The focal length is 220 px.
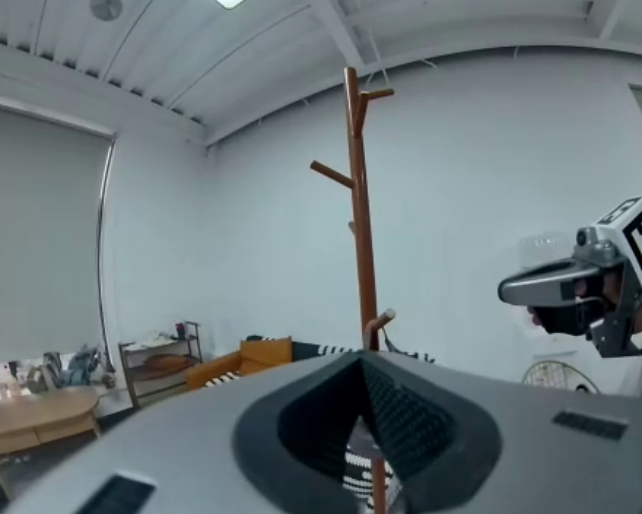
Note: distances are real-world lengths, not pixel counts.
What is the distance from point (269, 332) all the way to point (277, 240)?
2.609ft

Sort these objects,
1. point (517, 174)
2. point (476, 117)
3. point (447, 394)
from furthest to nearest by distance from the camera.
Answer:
point (476, 117) > point (517, 174) > point (447, 394)

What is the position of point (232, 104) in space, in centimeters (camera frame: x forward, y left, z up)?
(192.1, 93.7, 151.6)

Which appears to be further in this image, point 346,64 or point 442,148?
point 346,64

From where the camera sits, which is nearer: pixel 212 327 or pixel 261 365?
pixel 261 365

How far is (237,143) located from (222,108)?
0.400m

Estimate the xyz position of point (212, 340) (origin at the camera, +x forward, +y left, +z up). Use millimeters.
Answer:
(2251, 1189, -902)

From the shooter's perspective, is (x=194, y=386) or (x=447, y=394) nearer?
(x=447, y=394)

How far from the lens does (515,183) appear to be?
97.2 cm

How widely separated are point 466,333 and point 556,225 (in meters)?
0.859

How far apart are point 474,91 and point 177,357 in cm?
319.1

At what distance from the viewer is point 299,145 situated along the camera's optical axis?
5.844 feet

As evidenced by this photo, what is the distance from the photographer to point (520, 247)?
0.892 meters

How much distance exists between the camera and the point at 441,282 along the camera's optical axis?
47.59 inches

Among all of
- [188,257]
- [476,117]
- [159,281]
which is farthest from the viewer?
[188,257]

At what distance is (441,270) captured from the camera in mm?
1212

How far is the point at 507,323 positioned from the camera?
98.9cm

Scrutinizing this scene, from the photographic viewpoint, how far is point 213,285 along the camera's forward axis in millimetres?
2274

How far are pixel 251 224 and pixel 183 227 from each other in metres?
0.800

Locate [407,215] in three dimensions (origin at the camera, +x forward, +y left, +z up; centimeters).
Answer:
(132.5, -55.4, 26.9)

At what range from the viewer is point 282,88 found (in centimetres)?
165.5

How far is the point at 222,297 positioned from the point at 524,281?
2.401 m

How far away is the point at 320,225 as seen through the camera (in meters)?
1.650
